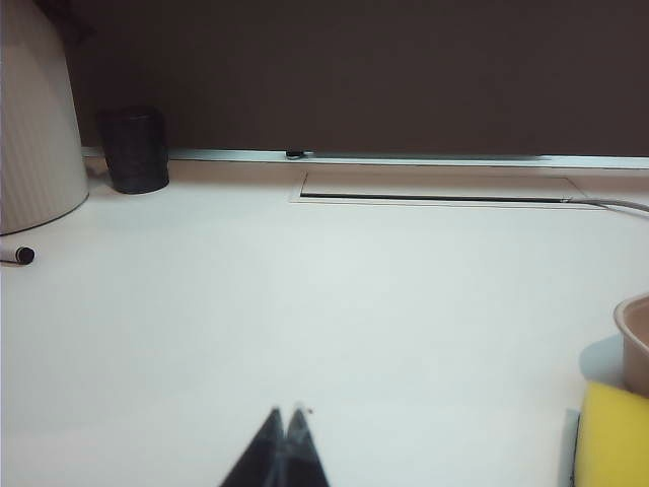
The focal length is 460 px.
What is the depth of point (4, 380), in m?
0.310
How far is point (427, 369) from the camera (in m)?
0.321
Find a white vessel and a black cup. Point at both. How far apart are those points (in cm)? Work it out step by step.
White vessel: pixel (35, 116), depth ≈ 46.6 cm
Black cup: pixel (137, 149), depth ≈ 56.9 cm
Gap across the image ≈ 6.1 cm
Depth gap = 56.9 − 46.6 = 10.3 cm
Total distance = √(gap across the image² + depth gap²) = √(6.1² + 10.3²) = 12.0 cm
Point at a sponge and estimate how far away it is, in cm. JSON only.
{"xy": [616, 439], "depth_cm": 24.2}
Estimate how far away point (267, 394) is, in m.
0.302
